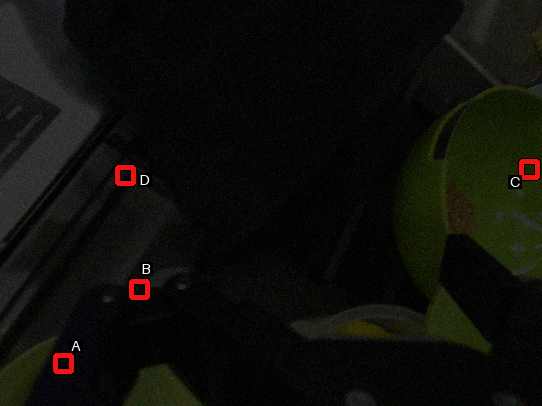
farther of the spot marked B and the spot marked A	The spot marked B.
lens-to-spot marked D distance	268 mm.
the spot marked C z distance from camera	359 mm.
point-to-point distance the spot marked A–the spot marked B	193 mm.
